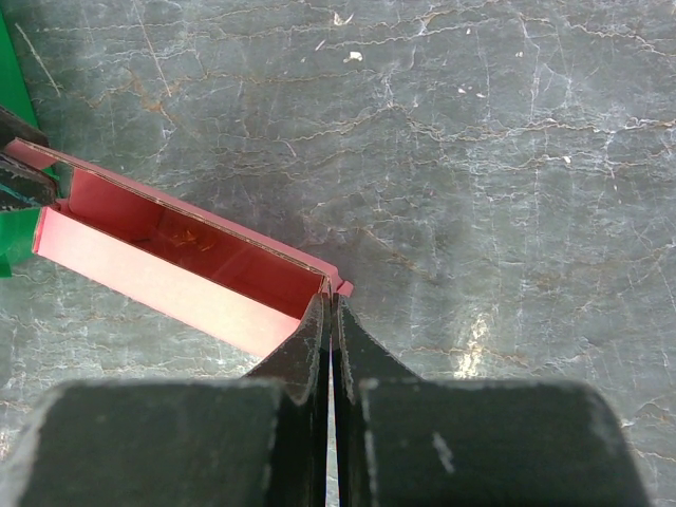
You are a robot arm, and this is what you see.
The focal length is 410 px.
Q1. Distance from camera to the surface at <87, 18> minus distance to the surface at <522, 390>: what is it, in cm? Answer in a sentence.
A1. The surface at <87, 18> is farther by 25.0 centimeters.

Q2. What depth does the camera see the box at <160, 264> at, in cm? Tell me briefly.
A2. Approximately 16.3 centimeters.

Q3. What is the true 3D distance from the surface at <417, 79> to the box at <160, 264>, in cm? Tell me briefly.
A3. Straight line: 16.8 centimeters.

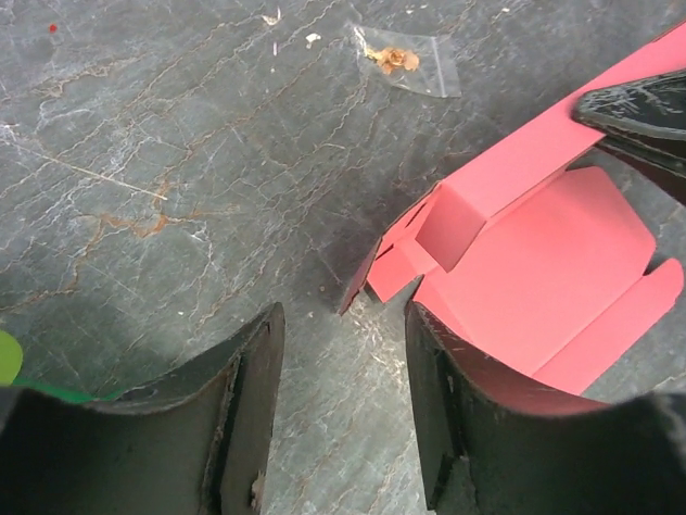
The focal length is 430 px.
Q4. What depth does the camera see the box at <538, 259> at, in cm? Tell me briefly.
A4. Approximately 24.6 centimeters.

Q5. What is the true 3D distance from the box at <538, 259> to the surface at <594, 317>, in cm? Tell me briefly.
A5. Straight line: 4.7 centimeters.

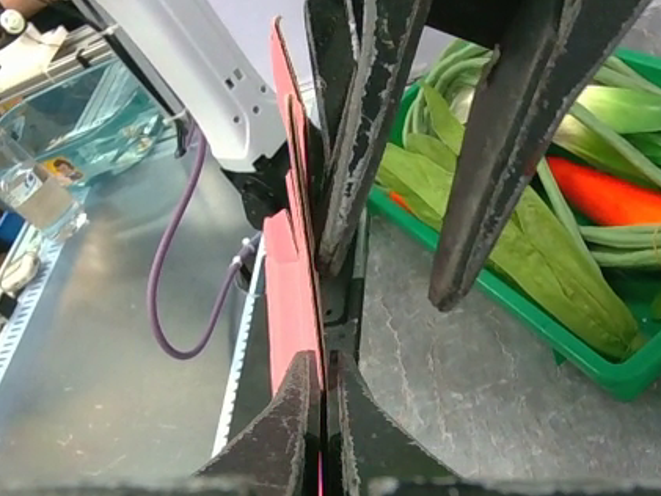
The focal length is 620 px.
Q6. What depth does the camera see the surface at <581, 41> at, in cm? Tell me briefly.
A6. Approximately 10.8 centimeters.

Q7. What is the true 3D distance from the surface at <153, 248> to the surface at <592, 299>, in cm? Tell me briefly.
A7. Straight line: 53.4 centimeters.

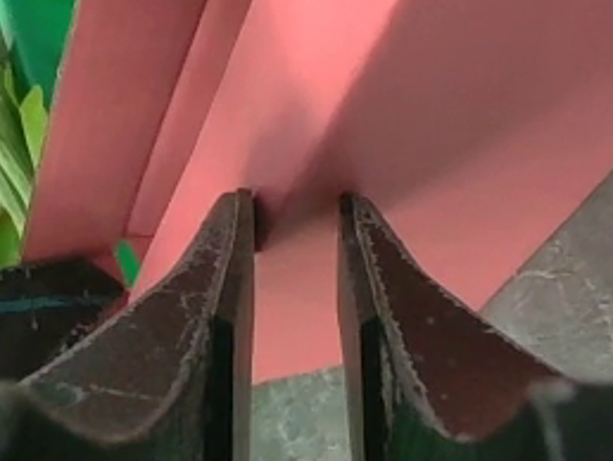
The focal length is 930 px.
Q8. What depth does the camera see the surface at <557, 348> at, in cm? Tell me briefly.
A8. Approximately 20.6 centimeters.

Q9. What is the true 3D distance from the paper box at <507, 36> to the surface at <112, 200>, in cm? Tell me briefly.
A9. Straight line: 9.6 centimeters.

